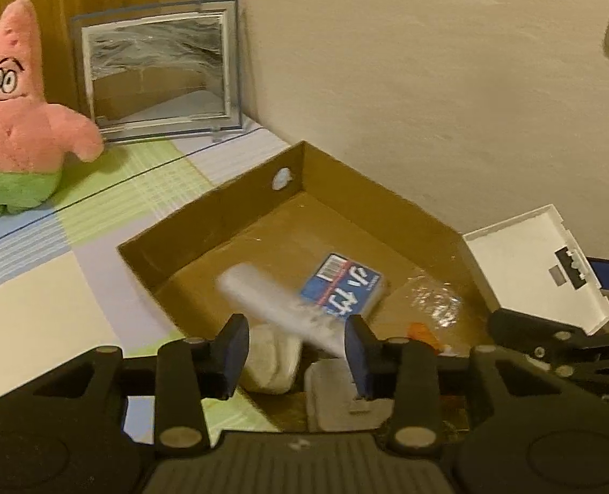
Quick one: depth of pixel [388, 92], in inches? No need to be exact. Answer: That's 14 inches.
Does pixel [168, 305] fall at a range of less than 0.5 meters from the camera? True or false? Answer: True
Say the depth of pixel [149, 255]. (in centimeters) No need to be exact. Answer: It's roughly 31 centimeters from the lens.
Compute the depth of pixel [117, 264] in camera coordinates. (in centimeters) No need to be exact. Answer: 35 centimeters from the camera.
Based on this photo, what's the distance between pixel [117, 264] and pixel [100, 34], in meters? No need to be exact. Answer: They're about 0.29 meters apart.
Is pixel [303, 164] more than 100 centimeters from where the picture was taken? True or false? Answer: False
